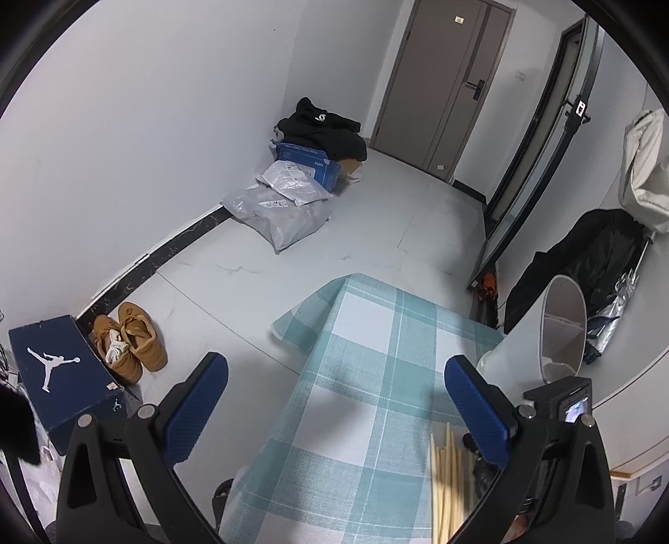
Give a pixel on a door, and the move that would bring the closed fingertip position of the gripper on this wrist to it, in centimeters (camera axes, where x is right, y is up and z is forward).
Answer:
[452, 80], offset (101.7, 179.8, 136.9)

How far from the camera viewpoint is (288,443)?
0.679ft

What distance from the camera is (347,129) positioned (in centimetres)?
116.4

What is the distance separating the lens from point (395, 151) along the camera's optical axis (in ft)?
7.243

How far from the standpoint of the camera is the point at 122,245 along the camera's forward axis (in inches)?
24.05

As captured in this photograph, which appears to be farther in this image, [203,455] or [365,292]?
[203,455]

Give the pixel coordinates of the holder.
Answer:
(563, 322)

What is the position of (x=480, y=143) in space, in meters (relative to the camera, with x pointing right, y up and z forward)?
(1.302, 1.263, 1.752)

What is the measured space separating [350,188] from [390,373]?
1.410 m

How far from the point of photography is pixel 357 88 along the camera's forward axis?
152.2 cm

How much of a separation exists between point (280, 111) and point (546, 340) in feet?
4.145

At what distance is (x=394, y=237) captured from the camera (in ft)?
4.112

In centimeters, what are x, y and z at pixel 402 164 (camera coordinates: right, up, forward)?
(64.7, 113.7, 215.9)

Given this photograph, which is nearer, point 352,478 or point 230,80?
point 352,478

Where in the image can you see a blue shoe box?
(63,368)

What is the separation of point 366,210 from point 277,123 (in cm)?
66.7

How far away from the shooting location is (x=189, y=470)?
430mm

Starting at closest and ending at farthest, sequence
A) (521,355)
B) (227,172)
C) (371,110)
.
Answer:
(521,355), (227,172), (371,110)

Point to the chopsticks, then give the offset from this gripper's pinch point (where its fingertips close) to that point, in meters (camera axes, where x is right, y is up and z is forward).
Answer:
(450, 481), offset (0.128, -0.180, 0.069)

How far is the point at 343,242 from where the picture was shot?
44.51 inches

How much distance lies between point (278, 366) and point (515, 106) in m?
2.509
